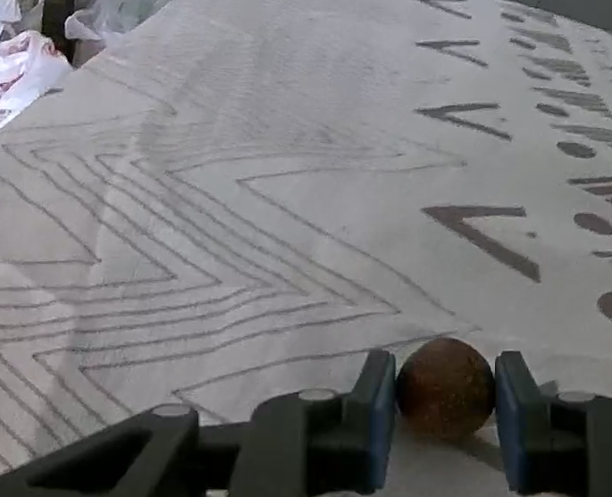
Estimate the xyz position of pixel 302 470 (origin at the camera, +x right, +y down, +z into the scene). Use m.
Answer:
(-0.001, 0.029, 0.083)

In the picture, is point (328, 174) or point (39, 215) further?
point (328, 174)

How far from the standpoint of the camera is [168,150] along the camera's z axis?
0.778 ft

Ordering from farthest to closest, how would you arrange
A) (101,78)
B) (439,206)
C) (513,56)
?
(513,56)
(101,78)
(439,206)

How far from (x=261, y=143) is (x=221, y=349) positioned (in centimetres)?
10.1

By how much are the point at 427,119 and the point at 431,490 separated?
0.184 meters

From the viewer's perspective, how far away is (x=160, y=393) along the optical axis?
16.1 cm

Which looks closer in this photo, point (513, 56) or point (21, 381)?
point (21, 381)

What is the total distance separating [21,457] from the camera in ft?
0.456

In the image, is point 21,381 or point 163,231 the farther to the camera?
point 163,231

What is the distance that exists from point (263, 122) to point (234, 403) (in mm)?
132

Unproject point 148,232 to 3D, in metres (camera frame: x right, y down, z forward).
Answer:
(-0.049, -0.004, 0.204)

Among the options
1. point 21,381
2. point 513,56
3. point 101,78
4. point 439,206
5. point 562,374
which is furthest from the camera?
point 513,56

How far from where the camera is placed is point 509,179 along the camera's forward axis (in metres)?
0.259

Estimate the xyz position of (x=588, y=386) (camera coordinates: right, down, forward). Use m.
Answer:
(0.083, 0.043, 0.184)

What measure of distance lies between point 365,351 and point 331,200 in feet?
0.215

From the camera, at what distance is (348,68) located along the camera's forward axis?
32.0 centimetres

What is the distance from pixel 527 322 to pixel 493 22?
280 mm

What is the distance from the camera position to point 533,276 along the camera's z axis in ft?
0.713

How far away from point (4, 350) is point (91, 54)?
1521 millimetres

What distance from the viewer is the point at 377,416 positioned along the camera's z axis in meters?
0.111

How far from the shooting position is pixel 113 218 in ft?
0.675

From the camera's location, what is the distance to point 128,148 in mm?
234
